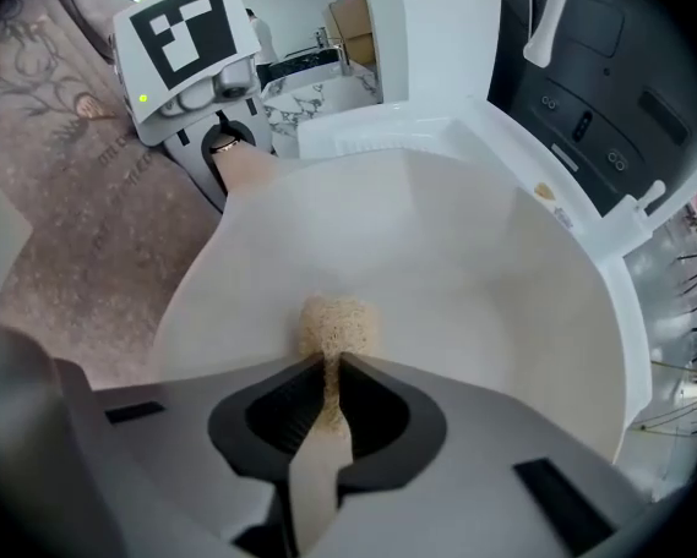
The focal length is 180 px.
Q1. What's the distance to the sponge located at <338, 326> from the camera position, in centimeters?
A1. 11.9

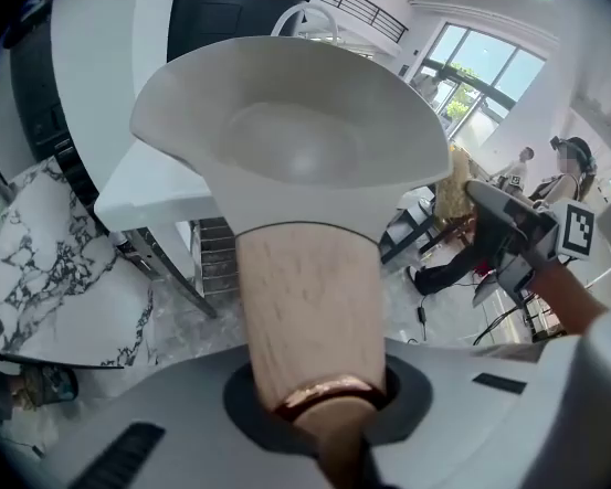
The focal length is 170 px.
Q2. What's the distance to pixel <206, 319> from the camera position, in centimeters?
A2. 78.1

